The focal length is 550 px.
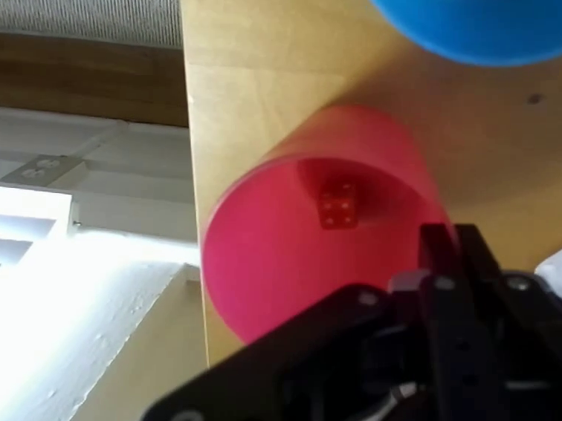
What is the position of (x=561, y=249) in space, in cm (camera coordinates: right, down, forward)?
(12.4, 1.8, 22.9)

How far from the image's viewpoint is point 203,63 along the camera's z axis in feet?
0.736

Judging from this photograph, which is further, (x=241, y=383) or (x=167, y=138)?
(x=167, y=138)

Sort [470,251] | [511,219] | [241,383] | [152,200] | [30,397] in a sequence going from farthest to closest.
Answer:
[152,200] → [30,397] → [511,219] → [470,251] → [241,383]

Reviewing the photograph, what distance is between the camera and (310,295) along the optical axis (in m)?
0.208

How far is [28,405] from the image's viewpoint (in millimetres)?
423

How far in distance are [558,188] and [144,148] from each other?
900mm

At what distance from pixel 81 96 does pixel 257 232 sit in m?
1.030

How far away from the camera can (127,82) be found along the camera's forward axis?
3.614 ft

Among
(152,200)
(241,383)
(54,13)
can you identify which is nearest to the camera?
(241,383)

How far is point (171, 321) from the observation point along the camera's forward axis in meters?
0.575

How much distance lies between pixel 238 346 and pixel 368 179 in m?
0.116

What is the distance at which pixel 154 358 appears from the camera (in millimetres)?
538

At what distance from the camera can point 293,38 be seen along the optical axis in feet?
0.697

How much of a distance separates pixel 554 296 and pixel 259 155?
0.477 ft

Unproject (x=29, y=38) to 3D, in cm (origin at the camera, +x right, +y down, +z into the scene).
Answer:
(-47.6, -33.0, 110.9)

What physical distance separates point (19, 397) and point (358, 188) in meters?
0.331

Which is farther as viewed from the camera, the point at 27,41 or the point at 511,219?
the point at 27,41

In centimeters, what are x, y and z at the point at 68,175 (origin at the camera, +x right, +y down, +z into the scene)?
(-32.7, -5.5, 89.8)

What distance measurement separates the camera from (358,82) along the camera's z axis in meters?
0.215

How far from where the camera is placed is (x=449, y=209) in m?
0.231

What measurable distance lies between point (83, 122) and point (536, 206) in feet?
3.462

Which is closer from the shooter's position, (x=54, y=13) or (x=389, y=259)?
(x=389, y=259)
